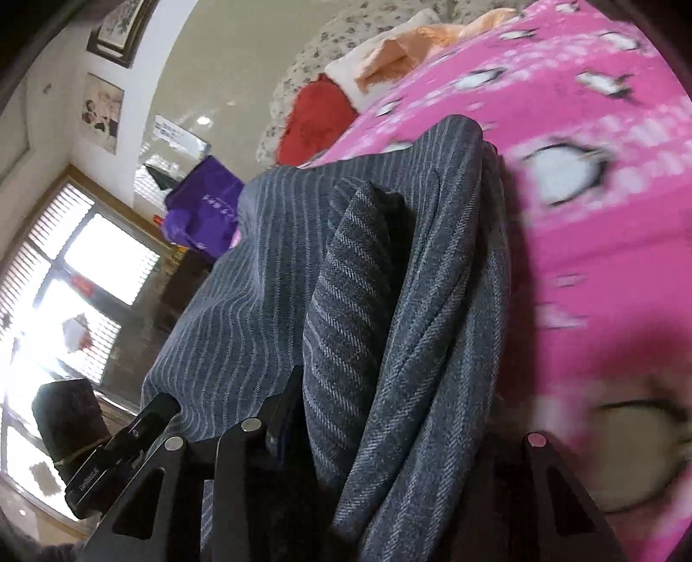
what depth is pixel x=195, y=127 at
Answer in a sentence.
Along the camera's viewing axis, pixel x=195, y=127 is 1.180 meters out.
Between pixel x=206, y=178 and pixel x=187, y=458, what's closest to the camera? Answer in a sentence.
Of pixel x=206, y=178 and pixel x=187, y=458, the shallower in depth is pixel x=187, y=458.
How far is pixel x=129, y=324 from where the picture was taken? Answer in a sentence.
Along the camera's viewing axis, pixel x=129, y=324 is 1.956 meters out.
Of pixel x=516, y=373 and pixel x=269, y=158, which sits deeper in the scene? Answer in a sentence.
Between pixel x=516, y=373 and pixel x=269, y=158, the greater distance from the camera belongs to pixel x=269, y=158.
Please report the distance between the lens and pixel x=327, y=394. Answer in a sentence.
Pixel x=327, y=394 lies at roughly 0.079 meters from the camera.
